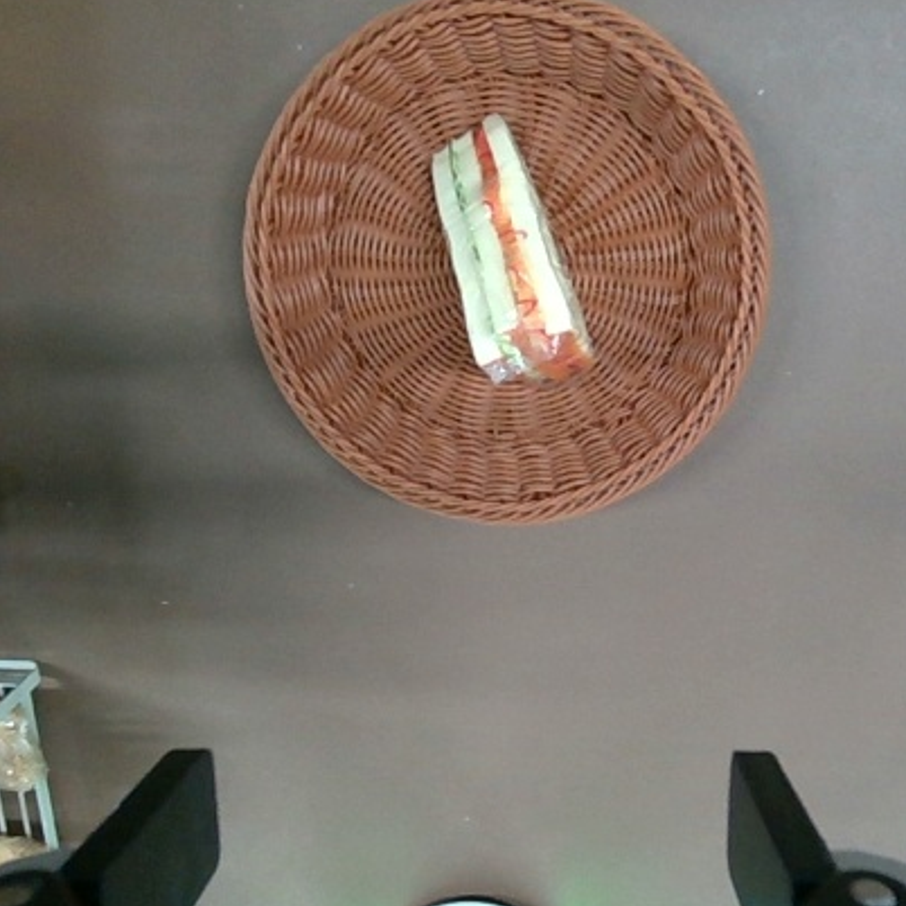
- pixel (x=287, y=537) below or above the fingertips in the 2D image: above
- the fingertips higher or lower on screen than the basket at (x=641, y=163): lower
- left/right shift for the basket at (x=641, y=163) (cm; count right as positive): +7.0
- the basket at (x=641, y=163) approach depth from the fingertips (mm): 374
